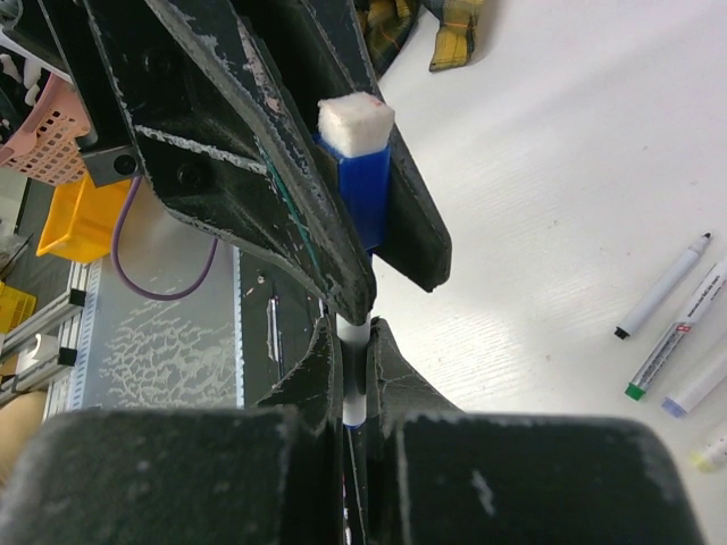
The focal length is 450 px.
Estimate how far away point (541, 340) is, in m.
0.322
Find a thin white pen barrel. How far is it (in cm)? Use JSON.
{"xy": [679, 267], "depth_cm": 28.2}
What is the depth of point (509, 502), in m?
0.031
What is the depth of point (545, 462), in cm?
3.3
